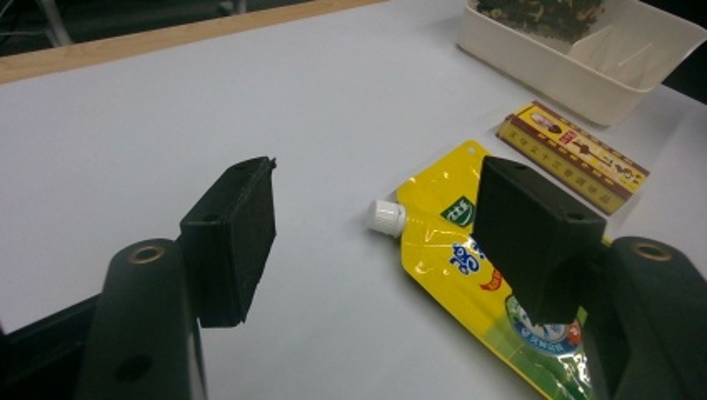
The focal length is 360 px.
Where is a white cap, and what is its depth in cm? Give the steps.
Position in the image: (386, 215)
Edges: (369, 212), (404, 222)
Size in pixels = √((404 − 369)² + (222 − 212)²) = 36 px
True size ≈ 2.3 cm
Distance from the camera = focal length × true size / size in pixels = 360 × 2.3 / 36 = 23.0 cm
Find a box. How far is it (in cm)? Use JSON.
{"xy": [597, 74], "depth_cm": 36.1}
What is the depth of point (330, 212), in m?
0.25
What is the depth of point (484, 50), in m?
0.44
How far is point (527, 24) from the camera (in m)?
0.45
